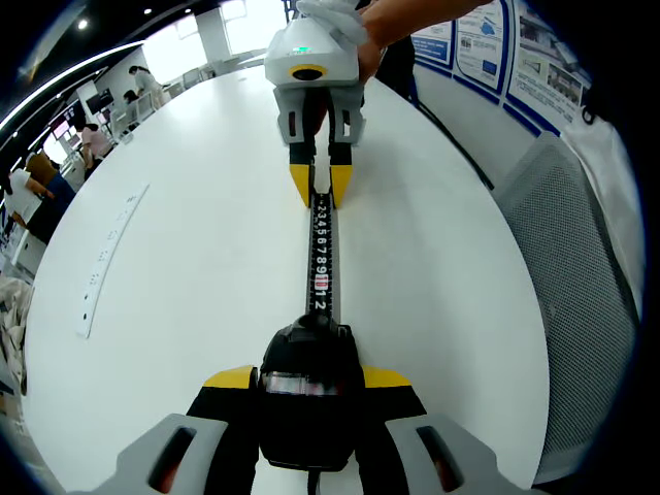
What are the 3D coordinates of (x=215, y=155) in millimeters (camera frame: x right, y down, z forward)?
(-177, -187, 322)

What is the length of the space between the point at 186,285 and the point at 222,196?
126 millimetres

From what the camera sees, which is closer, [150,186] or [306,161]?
[306,161]

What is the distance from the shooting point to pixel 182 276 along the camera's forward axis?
199 millimetres

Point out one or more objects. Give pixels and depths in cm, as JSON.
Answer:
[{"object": "tape measure", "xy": [308, 417], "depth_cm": 6.6}]

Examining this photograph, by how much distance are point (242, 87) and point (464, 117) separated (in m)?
2.002

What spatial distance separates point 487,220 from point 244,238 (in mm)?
294

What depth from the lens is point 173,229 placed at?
0.774ft

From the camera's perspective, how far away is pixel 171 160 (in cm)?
34.4

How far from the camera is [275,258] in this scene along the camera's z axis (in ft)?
0.665

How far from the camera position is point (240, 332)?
0.551 feet

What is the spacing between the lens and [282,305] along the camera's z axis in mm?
178

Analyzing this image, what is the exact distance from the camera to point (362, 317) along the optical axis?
0.170 metres

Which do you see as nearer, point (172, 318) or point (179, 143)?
point (172, 318)

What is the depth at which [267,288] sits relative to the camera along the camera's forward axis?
0.188 metres

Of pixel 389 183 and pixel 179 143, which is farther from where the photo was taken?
pixel 179 143

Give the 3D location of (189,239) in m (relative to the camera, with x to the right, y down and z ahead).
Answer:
(-0.147, -0.026, 0.223)

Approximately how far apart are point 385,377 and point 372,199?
0.196 m
